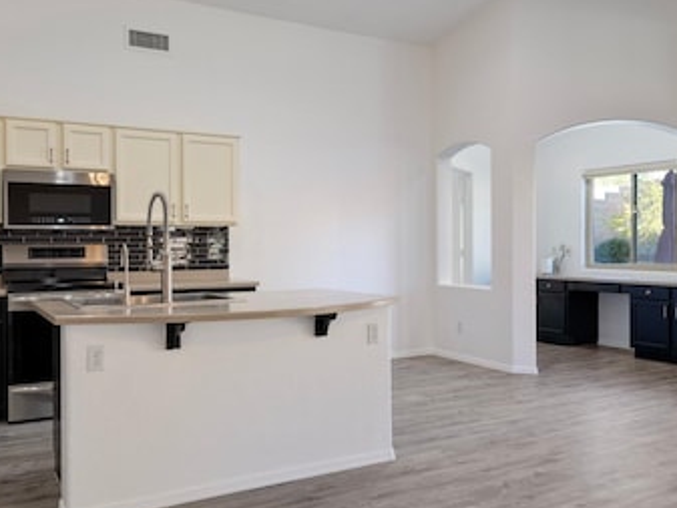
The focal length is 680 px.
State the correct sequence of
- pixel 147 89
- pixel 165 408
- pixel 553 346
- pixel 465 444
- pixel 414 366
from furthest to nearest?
pixel 553 346, pixel 414 366, pixel 147 89, pixel 465 444, pixel 165 408

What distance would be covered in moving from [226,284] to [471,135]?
2935 mm

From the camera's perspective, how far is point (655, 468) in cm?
383

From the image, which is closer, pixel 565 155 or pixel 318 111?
pixel 318 111

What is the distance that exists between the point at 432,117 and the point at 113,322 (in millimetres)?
5152

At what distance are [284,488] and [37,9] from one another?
161 inches

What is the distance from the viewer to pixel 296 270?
643cm

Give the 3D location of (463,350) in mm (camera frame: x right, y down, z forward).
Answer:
(1241, 963, 6954)

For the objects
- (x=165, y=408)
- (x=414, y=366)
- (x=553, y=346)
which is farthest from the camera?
(x=553, y=346)

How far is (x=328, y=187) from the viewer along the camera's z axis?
6624 millimetres

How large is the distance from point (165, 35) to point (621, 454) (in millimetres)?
4638

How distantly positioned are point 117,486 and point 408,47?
18.1 feet

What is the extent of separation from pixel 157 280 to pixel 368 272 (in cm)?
224

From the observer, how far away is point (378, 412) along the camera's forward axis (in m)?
3.85

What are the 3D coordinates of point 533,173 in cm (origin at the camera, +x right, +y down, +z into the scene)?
(177, -74, 627)

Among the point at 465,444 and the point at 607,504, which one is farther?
the point at 465,444

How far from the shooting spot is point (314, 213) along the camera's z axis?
653cm

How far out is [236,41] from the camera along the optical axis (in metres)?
6.04

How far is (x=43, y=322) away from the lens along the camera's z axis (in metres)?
4.60

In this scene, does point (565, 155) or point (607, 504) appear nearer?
point (607, 504)

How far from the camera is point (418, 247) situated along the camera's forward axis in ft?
23.9

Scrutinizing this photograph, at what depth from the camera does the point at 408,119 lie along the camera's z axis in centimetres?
717

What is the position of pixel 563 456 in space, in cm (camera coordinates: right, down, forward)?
(127, 115, 399)
